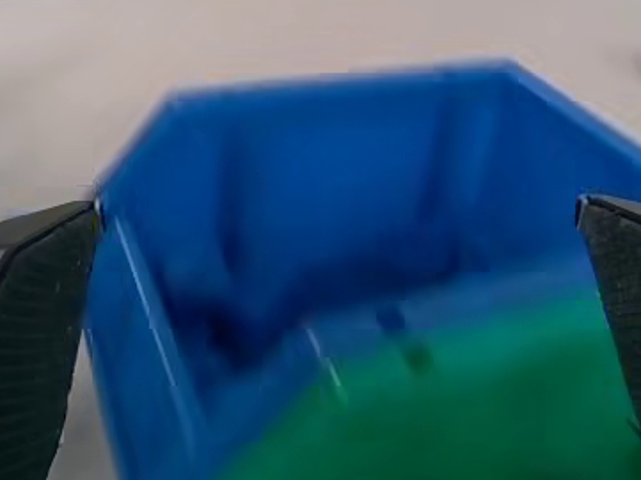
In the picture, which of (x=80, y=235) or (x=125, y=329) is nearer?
(x=80, y=235)

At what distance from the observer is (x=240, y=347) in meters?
0.229

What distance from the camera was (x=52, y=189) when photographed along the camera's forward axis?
32.3cm

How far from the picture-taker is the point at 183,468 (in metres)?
0.151

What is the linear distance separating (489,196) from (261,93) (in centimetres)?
11.2

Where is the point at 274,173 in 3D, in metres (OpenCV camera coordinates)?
(-0.016, -0.024, 0.249)

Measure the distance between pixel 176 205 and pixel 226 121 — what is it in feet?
0.108

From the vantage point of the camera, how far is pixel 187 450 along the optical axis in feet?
0.500

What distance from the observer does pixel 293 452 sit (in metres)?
0.134

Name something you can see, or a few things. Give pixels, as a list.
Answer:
- blue bin [356, 189]

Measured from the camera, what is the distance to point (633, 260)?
8.9 cm

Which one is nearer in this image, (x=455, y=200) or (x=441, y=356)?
(x=441, y=356)

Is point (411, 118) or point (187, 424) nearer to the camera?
point (187, 424)

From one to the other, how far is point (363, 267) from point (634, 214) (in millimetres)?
190

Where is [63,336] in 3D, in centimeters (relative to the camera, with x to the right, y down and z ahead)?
(-3.1, 1.2, 8.6)

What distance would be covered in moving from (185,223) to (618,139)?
0.508ft

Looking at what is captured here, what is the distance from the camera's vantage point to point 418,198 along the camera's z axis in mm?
283

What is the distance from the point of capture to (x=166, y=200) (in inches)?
9.21
